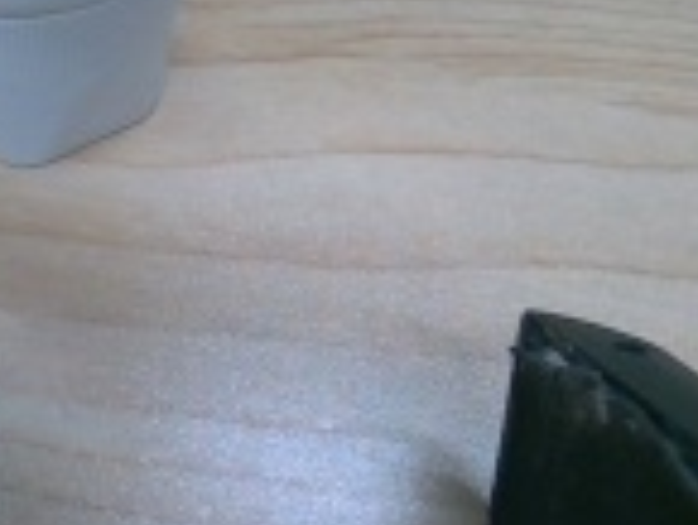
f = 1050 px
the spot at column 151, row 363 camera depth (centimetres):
11.3
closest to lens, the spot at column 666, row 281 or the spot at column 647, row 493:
spot at column 647, row 493
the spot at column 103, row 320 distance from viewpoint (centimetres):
11.4
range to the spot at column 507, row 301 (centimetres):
12.7
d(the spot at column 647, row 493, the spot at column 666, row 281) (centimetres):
5.9
